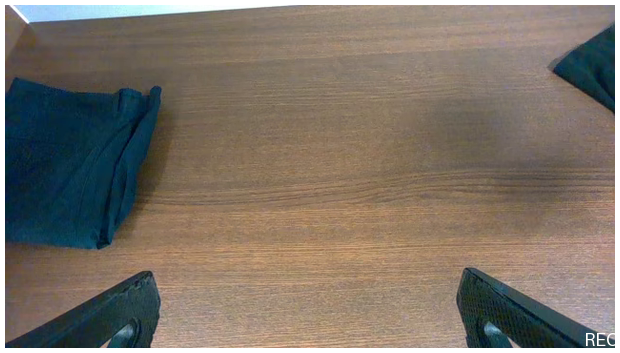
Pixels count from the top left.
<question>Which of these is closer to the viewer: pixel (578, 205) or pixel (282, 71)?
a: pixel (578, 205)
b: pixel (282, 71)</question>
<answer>a</answer>
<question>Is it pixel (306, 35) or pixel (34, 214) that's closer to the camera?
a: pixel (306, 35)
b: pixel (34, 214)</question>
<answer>b</answer>
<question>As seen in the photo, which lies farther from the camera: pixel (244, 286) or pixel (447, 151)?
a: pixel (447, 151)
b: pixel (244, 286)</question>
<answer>a</answer>
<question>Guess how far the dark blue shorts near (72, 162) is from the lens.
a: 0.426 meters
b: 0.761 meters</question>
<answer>a</answer>
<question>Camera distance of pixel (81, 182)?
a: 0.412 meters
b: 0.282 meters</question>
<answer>a</answer>
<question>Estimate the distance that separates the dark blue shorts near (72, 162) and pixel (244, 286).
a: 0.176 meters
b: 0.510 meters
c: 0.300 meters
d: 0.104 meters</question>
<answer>c</answer>
